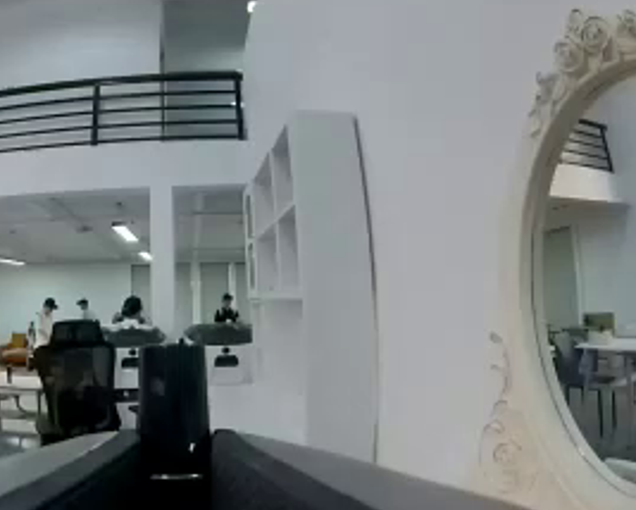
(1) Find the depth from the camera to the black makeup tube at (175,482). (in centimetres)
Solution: ~8.9 cm.
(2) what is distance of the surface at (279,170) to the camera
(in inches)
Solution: ~59.4 in.
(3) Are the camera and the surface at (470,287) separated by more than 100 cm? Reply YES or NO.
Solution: NO.
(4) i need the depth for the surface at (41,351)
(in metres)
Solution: ~1.612 m.
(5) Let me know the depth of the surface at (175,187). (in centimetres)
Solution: ~317.6 cm.
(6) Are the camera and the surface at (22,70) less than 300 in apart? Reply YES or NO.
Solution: YES.
